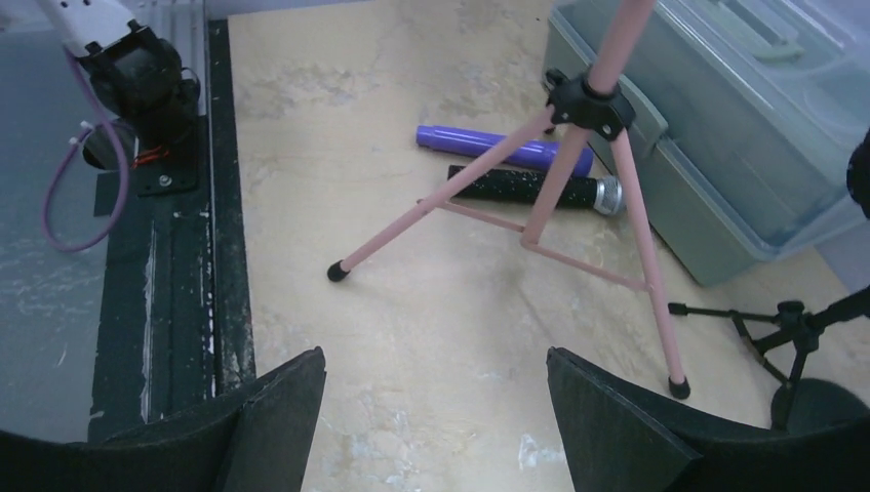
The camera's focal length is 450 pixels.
If the end effector travels 100 mm straight along where it's pointed, does it stop short of the grey-green plastic case at (719, 154)? Yes
From the wrist camera, does the grey-green plastic case at (719, 154) show up left or right of the gripper? That's right.
